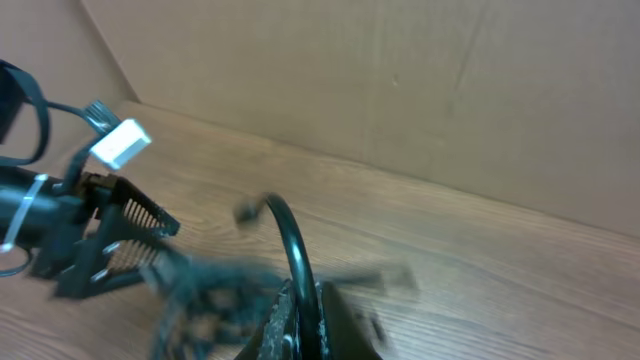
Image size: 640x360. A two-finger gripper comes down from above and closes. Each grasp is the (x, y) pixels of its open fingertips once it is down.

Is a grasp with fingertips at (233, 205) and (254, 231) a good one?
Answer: Yes

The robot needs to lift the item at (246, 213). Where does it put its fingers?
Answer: [[231, 224], [272, 207]]

